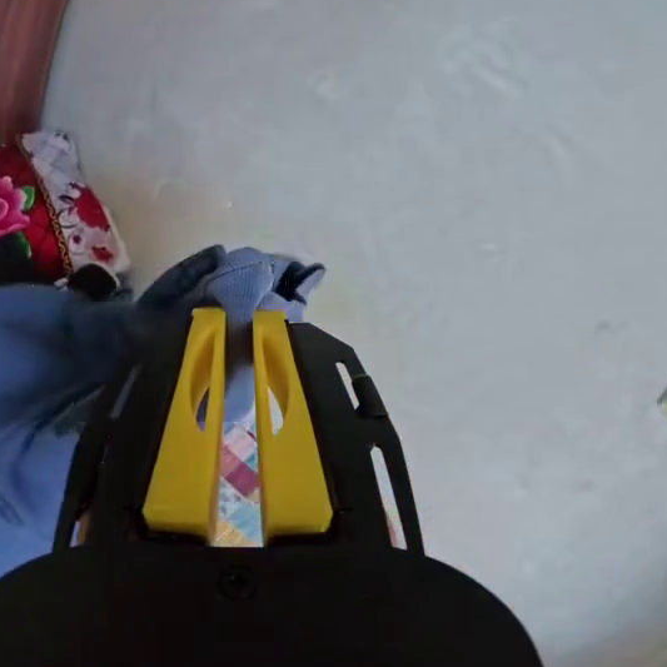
What's the 3D distance the surface at (327, 95) to the surface at (478, 165)? Use centimetres. No need to be exact. Reply in plain English.
Answer: Straight-line distance, the surface at (327, 95) to the surface at (478, 165): 26 cm.
How much distance separates the camera from the surface at (327, 95)? Use centimetres. No need to be exact. Reply in plain English.
Answer: In camera coordinates, the surface at (327, 95) has a depth of 49 cm.
distance camera the surface at (476, 179)
Use centimetres. No need to be exact. Reply in plain English.
Answer: Along the camera's viewing axis, the surface at (476, 179) is 46 cm out.
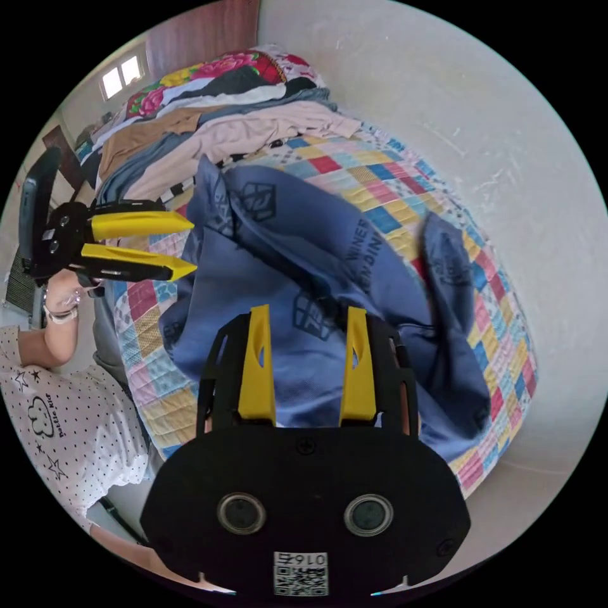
What's the 3D distance the surface at (400, 278) to the surface at (437, 223)? Use centimetres. No need to be exact. Reply in plain English.
Answer: Straight-line distance, the surface at (400, 278) to the surface at (437, 223): 21 cm.
How much distance separates the camera from the surface at (409, 261)? Use centimetres. No need to be exact. Reply in plain English.
Answer: In camera coordinates, the surface at (409, 261) has a depth of 27 cm.
distance camera the surface at (372, 177)
Use centimetres. No need to be exact. Reply in plain English.
Answer: Along the camera's viewing axis, the surface at (372, 177) is 34 cm out.
